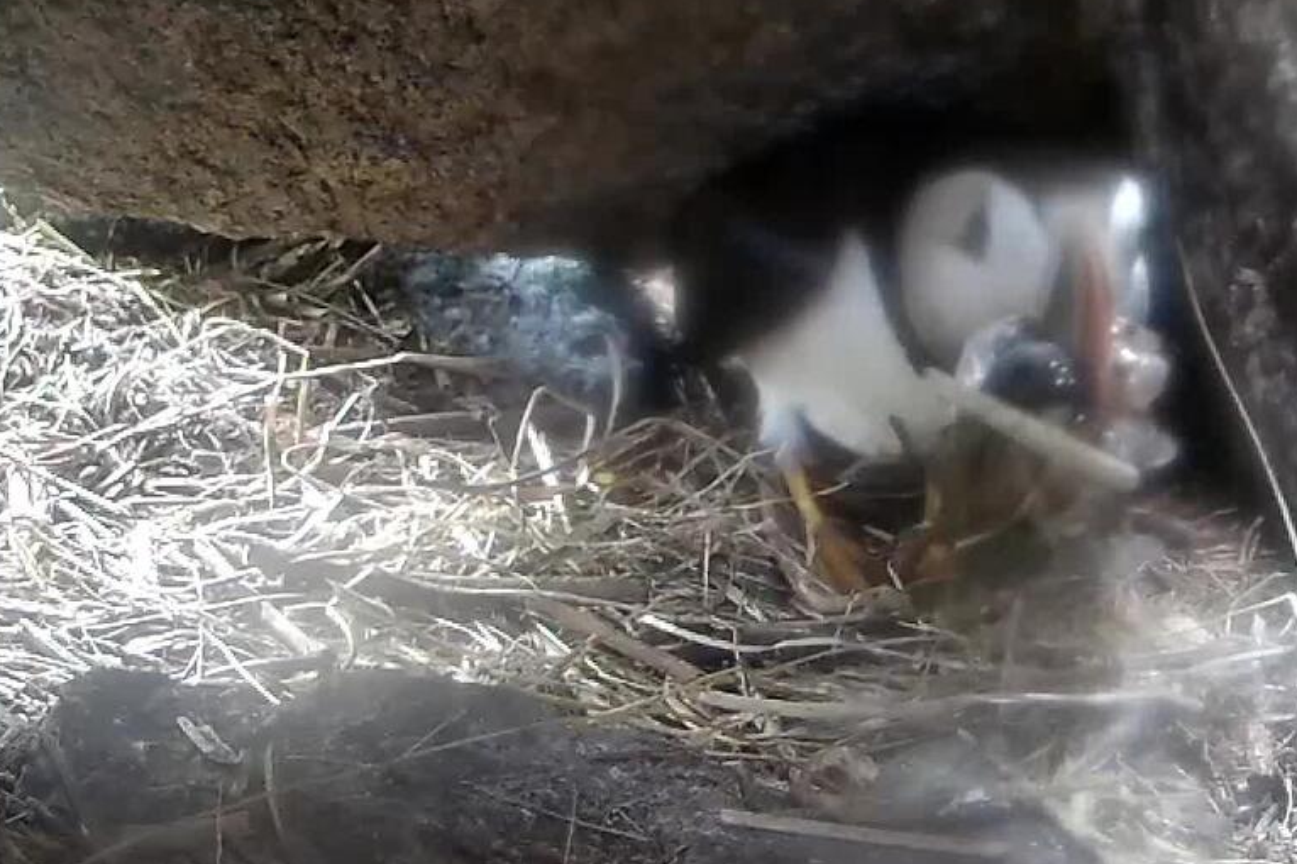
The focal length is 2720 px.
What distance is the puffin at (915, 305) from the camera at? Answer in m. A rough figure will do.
0.99 m.
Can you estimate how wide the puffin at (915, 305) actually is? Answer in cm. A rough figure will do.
14 cm.
